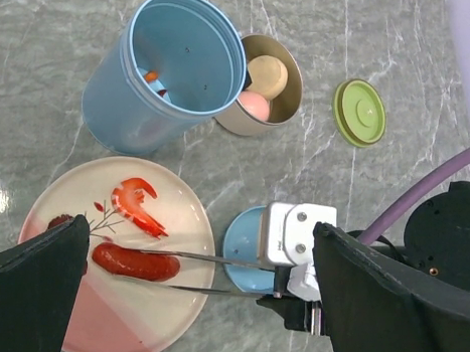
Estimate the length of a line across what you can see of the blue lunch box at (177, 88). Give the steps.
Real size ≈ 9.7 cm
Edge pixels: (115, 45), (217, 116)
Size in the image = √((217 - 115)² + (116 - 45)²) = 124 px
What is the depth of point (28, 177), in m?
0.38
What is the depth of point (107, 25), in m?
0.45
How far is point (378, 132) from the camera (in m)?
0.66
